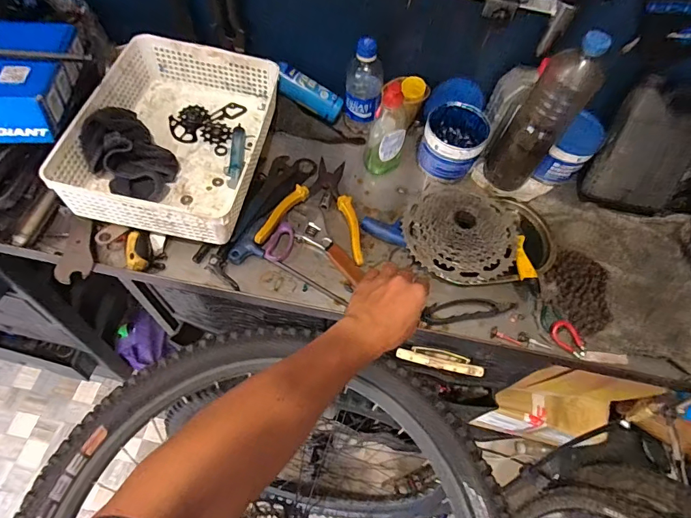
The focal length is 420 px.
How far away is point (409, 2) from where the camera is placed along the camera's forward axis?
0.60 m

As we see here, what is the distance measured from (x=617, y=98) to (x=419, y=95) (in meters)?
0.31

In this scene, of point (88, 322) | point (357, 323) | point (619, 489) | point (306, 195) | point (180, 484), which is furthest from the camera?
point (88, 322)

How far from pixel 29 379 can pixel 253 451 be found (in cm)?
138.9

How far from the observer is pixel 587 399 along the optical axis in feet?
3.07

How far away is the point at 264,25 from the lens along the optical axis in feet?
2.18

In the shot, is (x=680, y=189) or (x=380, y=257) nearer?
(x=380, y=257)

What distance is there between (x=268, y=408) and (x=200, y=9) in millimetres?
649

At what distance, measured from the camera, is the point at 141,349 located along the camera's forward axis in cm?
118.8

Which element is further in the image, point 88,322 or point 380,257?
point 88,322

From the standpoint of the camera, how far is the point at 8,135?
0.54 m

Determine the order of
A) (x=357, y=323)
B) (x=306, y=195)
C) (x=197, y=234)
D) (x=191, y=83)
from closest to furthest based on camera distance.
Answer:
(x=357, y=323) → (x=197, y=234) → (x=306, y=195) → (x=191, y=83)

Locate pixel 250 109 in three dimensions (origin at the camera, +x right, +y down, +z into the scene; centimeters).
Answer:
(-16.9, -26.5, 73.4)

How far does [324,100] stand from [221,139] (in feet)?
0.62

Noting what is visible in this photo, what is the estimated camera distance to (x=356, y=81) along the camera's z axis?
673 mm

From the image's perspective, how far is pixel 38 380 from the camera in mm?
1319

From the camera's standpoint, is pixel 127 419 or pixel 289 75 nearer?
pixel 127 419

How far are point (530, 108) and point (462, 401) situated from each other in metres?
0.55

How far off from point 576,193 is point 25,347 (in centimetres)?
143.5

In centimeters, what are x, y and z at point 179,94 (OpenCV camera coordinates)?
(-29.4, -29.1, 73.3)

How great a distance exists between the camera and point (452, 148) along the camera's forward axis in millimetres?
653

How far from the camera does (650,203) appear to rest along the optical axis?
67.5 cm

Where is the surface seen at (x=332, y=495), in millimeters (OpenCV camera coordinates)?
(-36, 662, 1167)
